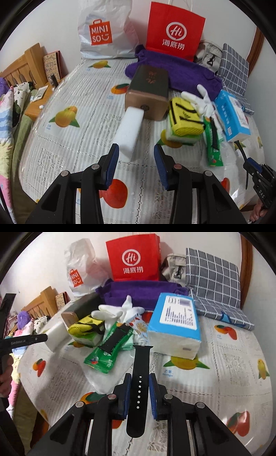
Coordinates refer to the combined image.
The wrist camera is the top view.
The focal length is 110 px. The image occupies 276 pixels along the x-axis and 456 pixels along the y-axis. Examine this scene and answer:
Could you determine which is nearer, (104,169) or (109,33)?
(104,169)

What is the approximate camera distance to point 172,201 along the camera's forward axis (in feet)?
0.445

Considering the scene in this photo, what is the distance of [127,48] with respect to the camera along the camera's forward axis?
34.1 centimetres

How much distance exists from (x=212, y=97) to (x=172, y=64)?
21.6 centimetres

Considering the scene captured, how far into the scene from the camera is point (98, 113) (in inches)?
8.84

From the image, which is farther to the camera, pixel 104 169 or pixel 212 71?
pixel 212 71

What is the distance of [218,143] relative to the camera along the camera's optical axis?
187 mm

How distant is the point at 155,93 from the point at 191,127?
0.087m

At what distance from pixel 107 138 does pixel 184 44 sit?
1.500 ft

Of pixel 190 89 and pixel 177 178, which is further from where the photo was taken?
pixel 190 89

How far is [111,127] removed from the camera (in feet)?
0.683

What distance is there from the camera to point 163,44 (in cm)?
35.1

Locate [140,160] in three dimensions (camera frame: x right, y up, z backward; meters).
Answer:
(0.007, -0.071, -0.176)

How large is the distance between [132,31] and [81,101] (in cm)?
32.3

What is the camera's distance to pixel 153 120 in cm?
22.6

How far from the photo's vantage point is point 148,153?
0.184m

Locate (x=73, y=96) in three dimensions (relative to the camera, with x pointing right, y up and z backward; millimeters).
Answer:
(-171, 64, -248)

